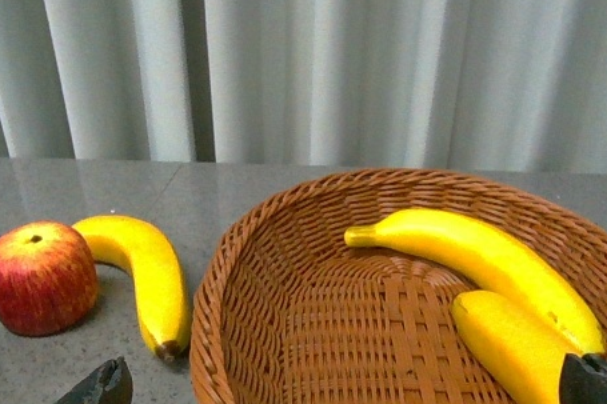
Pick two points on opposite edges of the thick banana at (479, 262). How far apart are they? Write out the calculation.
True span ≈ 15.6 cm
Edges: (383, 219), (591, 312)
Span in the image = sqrt((591 - 383)^2 + (312 - 219)^2) = 228 px
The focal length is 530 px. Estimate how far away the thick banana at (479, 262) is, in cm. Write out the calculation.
Depth = focal length * true span / span in the image = 530 * 15.6 / 228 = 36.3 cm
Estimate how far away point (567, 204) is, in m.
0.537
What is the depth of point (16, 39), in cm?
59.1
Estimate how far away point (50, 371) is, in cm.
32.0
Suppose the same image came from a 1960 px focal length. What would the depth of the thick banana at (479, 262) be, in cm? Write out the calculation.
Depth = focal length * true span / span in the image = 1960 * 15.6 / 228 = 134.1 cm
